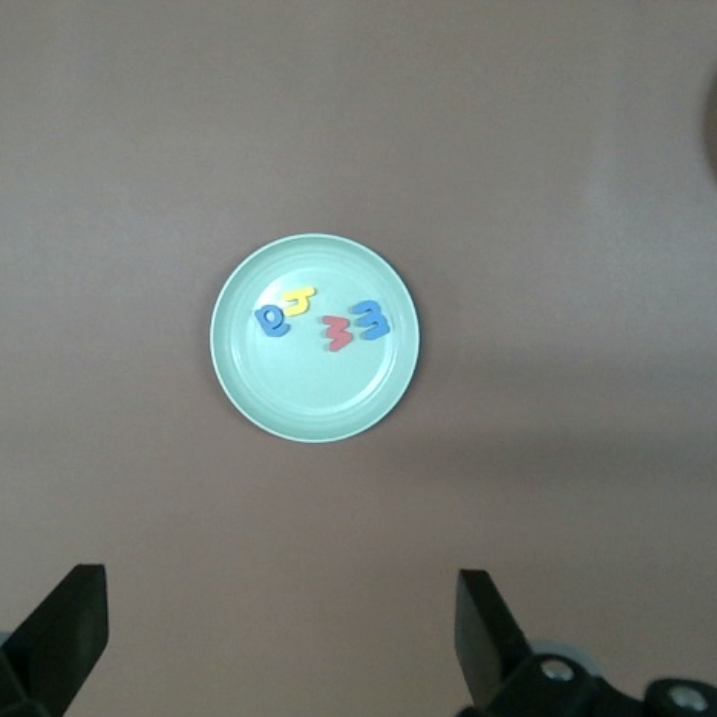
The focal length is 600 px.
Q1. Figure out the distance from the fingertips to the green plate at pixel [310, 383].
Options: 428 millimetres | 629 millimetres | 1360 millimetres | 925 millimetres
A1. 428 millimetres

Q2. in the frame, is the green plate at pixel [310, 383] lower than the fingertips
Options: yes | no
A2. no

